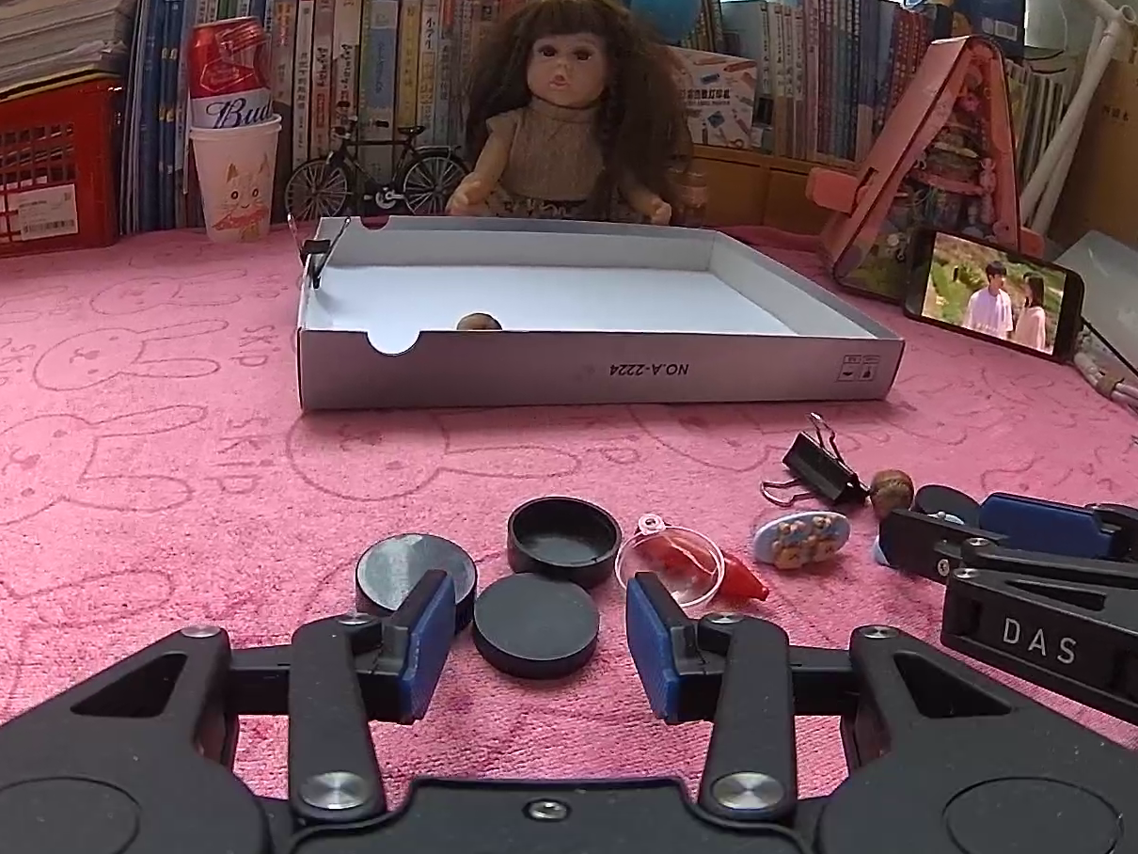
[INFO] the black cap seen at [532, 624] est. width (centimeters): 3.2
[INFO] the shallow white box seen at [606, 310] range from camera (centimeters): 43.2
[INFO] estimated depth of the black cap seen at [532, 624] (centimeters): 17.9
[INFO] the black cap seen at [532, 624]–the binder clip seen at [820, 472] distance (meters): 0.147
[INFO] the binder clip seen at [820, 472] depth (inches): 10.5
